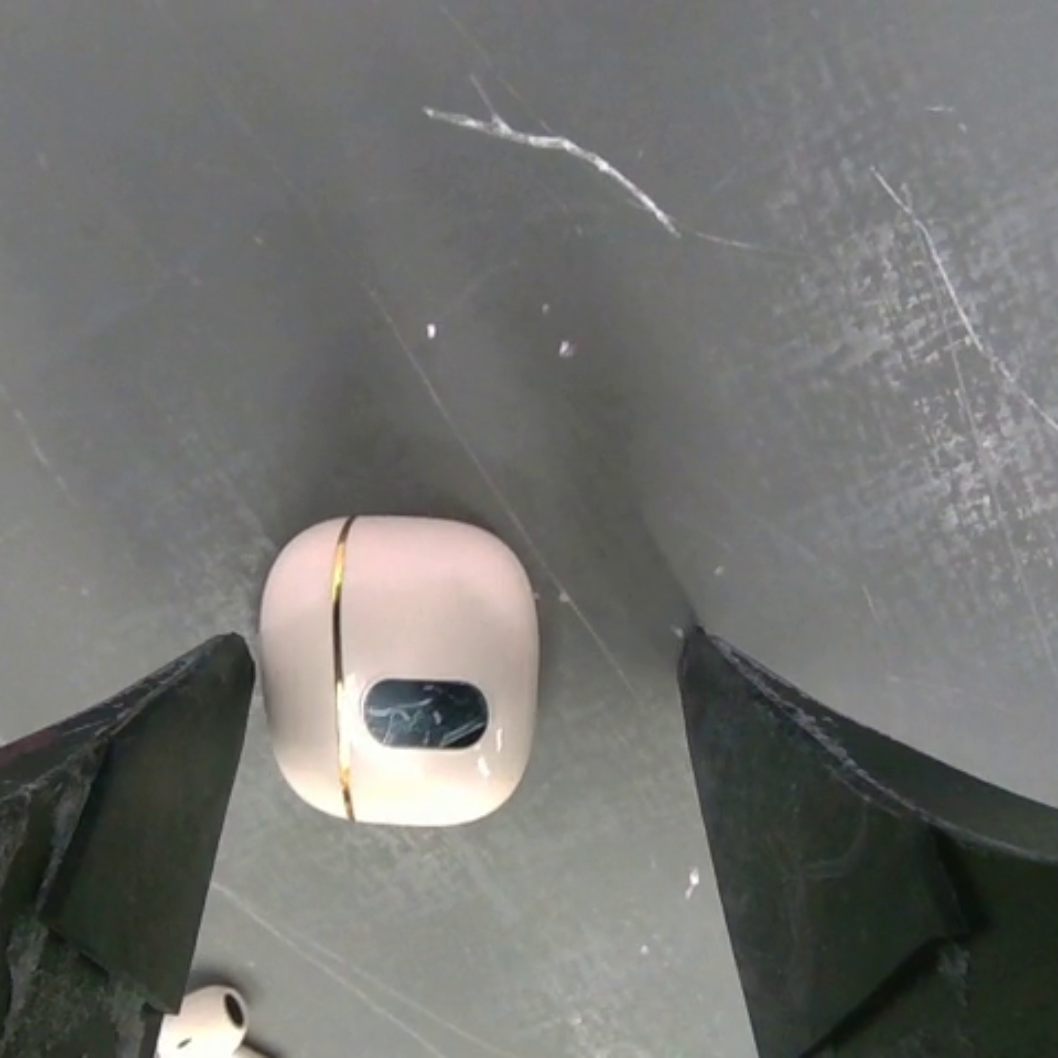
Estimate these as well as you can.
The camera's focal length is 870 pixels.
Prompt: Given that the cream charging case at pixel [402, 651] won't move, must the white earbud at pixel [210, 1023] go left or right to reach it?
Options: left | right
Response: right

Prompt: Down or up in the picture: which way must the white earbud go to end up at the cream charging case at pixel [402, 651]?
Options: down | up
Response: up

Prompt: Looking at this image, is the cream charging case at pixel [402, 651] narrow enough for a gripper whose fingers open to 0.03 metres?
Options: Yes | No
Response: No

